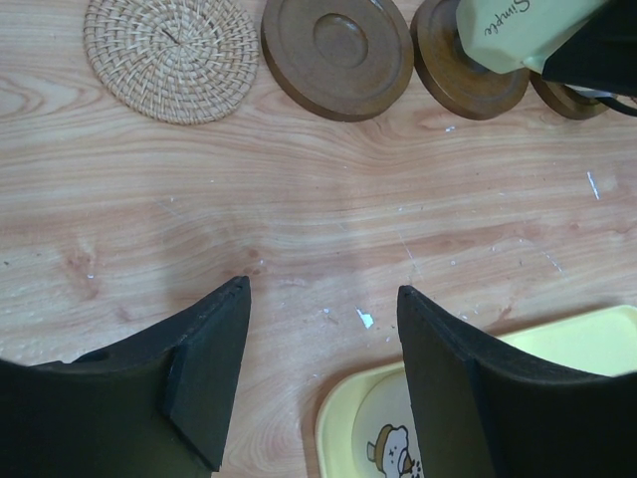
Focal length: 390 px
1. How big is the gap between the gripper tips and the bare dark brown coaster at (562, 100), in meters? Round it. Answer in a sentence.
Distance from the claw tips to the bare dark brown coaster at (562, 100) is estimated at 0.31 meters.
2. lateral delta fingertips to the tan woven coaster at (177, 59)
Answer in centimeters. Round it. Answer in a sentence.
The lateral offset of the tan woven coaster at (177, 59) from the gripper fingertips is 9 centimeters left.
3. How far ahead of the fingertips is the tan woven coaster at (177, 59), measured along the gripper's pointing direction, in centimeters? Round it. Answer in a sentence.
Ignoring sideways offset, the tan woven coaster at (177, 59) is ahead of the fingertips along the gripper's pointing direction by 15 centimeters.
